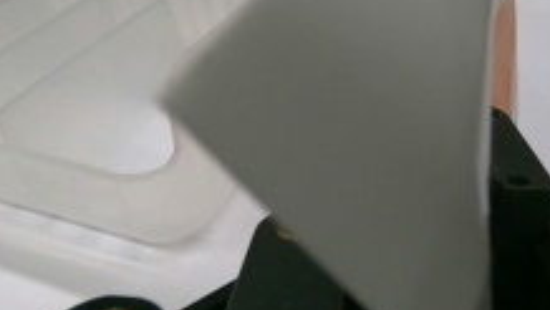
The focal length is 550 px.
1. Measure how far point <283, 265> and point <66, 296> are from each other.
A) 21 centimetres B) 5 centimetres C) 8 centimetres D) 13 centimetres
A
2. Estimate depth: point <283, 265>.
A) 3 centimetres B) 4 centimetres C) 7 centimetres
C
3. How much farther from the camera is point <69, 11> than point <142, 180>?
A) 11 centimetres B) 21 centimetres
A
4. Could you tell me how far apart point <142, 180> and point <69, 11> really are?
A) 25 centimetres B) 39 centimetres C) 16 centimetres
C
